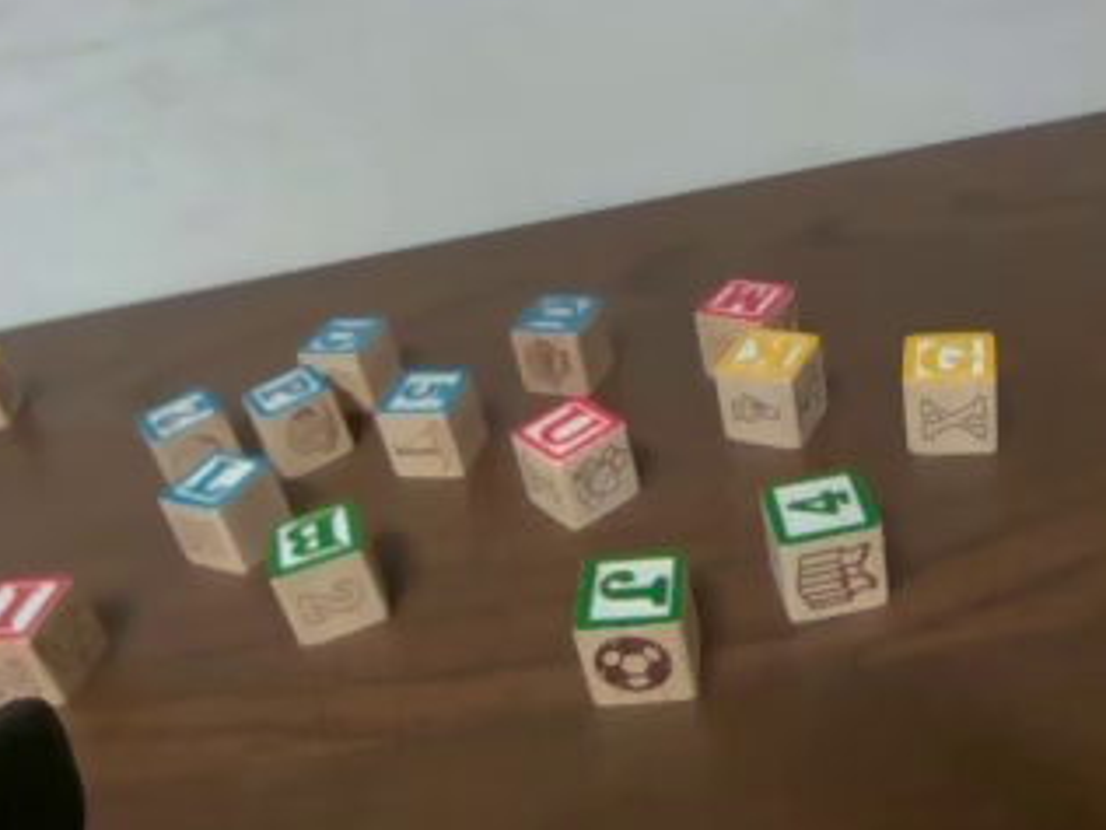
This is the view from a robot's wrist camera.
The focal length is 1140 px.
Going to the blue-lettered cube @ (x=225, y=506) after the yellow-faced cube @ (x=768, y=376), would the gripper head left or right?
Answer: left
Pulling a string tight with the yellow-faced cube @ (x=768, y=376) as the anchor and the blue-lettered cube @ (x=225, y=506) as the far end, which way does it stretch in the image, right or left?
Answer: left
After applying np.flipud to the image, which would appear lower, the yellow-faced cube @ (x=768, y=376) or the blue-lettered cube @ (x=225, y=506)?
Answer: the yellow-faced cube
